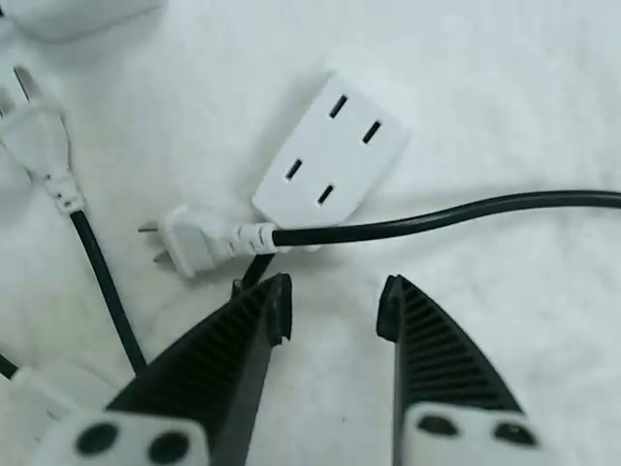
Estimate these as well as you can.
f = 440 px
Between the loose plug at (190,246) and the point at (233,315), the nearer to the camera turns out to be the point at (233,315).
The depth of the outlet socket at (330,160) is 14 cm.
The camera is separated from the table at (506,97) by 14 cm.
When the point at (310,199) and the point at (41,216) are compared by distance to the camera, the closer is the point at (310,199).
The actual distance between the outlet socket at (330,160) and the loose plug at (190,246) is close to 6 cm.
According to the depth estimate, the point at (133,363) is 17 cm from the camera.
